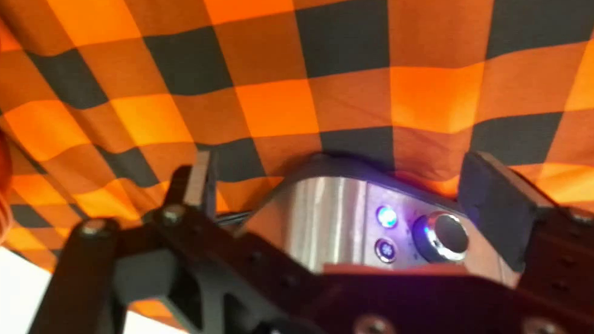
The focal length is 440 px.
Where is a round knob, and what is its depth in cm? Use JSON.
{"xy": [441, 239], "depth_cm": 22.1}
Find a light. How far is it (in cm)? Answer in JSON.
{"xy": [387, 217], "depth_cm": 23.1}
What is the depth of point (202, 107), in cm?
25.8
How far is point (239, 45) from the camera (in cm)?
22.0
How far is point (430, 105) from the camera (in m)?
0.222
